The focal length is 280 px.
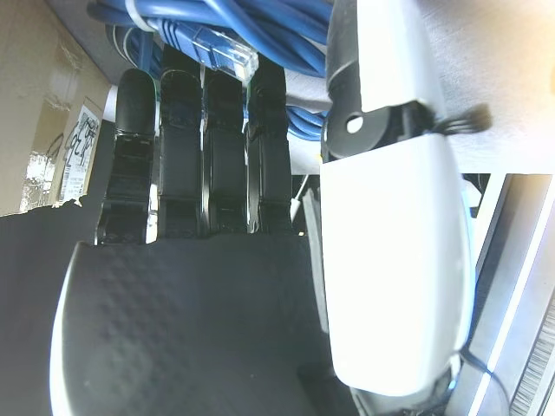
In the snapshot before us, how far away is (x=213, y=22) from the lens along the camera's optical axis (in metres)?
0.087

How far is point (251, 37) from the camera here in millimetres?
88

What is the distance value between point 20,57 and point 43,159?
70 millimetres

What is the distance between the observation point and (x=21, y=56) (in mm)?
139

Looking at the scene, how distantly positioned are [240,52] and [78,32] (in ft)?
0.544

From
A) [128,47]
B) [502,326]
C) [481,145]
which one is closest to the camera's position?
[128,47]

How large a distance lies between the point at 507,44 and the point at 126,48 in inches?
6.50

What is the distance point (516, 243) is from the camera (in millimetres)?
376

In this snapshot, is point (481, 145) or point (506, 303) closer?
point (481, 145)

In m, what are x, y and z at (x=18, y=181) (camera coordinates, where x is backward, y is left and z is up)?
(-0.162, 0.161, 0.026)

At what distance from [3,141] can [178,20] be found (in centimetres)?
12.8

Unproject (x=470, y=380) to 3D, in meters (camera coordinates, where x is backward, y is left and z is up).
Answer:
(-0.370, -0.269, -0.219)

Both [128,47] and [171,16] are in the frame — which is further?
[128,47]

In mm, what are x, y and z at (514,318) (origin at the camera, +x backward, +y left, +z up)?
(-352, -316, -127)

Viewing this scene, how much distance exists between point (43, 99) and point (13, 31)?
0.150 ft

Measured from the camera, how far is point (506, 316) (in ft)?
1.187

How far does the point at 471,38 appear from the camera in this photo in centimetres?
9.4

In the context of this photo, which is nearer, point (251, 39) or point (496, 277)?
point (251, 39)

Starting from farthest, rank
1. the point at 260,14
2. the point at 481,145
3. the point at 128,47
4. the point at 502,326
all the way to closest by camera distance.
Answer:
1. the point at 502,326
2. the point at 481,145
3. the point at 128,47
4. the point at 260,14

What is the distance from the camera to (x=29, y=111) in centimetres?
15.6

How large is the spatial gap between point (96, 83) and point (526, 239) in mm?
543

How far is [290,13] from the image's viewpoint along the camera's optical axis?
8.9 cm

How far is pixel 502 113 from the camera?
135 mm
